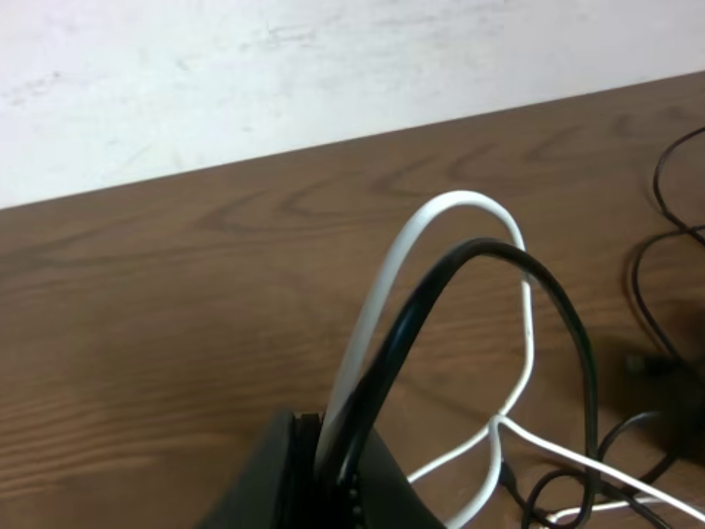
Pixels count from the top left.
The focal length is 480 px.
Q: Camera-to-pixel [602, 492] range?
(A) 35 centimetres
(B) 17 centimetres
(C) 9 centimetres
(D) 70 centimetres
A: A
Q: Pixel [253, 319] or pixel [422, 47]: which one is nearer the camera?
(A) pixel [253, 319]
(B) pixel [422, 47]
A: A
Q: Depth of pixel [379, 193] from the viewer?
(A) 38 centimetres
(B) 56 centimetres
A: B
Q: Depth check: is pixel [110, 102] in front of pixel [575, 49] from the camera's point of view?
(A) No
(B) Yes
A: B
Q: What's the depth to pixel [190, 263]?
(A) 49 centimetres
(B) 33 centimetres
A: A
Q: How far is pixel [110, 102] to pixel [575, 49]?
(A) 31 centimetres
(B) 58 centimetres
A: B
